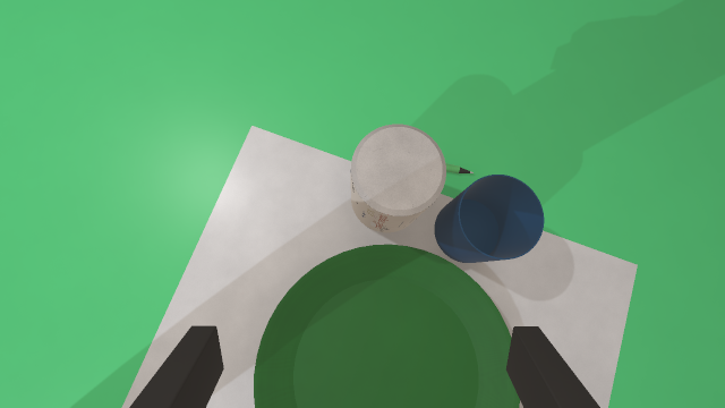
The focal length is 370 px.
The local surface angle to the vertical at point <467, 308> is 66 degrees.
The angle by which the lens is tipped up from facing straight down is 12 degrees.
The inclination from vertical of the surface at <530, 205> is 1 degree.
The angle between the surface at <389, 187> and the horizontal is 0 degrees.
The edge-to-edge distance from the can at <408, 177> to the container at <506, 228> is 18 millimetres.
